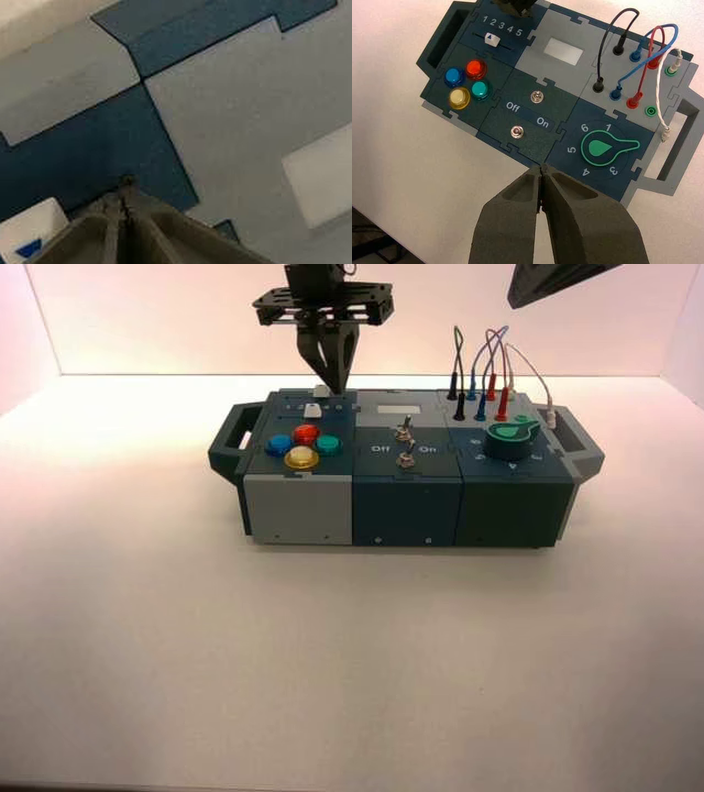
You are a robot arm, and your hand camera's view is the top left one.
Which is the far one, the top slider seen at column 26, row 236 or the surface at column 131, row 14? the surface at column 131, row 14
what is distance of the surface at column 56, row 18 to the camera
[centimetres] 21.9 cm
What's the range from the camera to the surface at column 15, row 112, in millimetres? 140 mm
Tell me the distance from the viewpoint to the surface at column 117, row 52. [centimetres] 14.3 cm
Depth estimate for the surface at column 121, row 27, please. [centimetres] 15.9 cm
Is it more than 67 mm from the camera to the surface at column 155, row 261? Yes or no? yes
